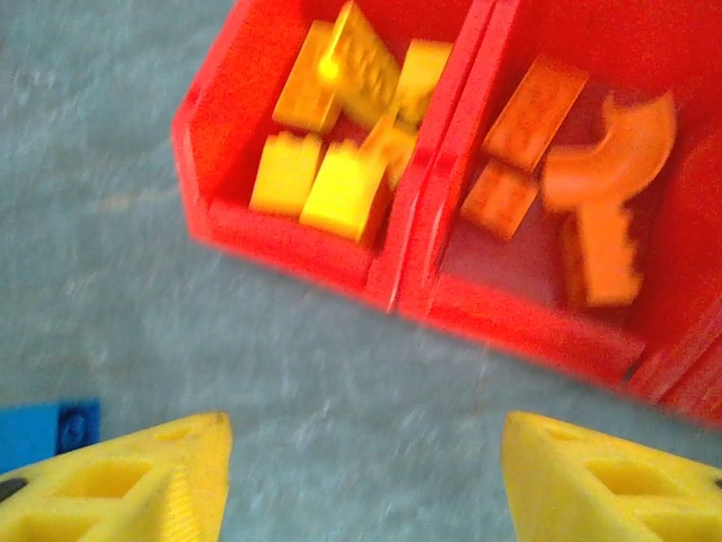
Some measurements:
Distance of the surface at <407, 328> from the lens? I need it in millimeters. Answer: 241
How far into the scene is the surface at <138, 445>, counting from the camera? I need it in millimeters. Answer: 74
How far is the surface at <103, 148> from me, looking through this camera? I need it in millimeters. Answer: 301
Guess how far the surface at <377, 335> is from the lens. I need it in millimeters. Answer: 243
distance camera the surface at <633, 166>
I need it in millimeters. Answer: 225
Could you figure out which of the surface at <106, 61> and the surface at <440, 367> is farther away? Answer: surface at <106, 61>
